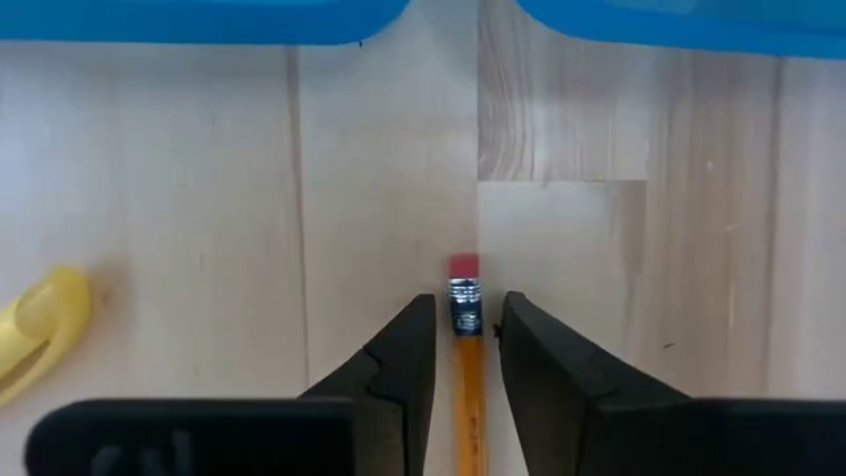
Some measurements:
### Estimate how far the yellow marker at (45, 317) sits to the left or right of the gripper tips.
left: 10.1 centimetres

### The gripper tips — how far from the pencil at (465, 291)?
~0.8 centimetres

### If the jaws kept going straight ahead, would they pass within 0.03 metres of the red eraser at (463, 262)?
yes

